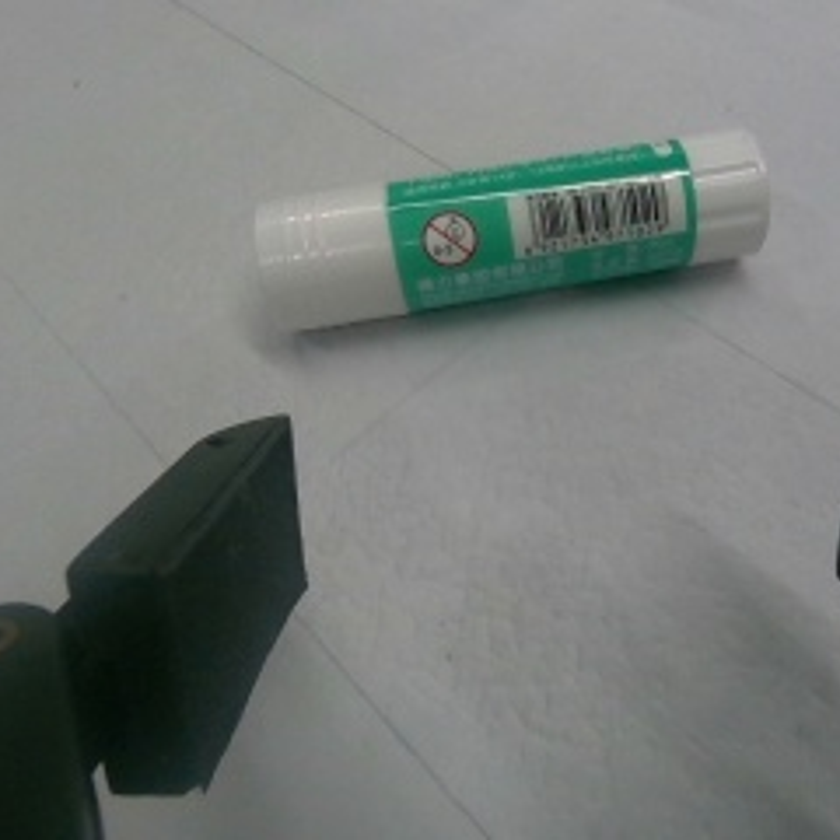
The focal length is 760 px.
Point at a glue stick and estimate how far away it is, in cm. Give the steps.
Position in the image: (481, 236)
Edges: (261, 269), (769, 189)
Size in the image = √((769 - 261)² + (269 - 189)²) = 514 px
Physical size ≈ 9.5 cm
Depth = focal length × physical size / size in the image = 760 × 9.5 / 514 = 14.0 cm
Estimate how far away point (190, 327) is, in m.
0.162
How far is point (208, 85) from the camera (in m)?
0.212
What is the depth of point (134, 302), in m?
0.167
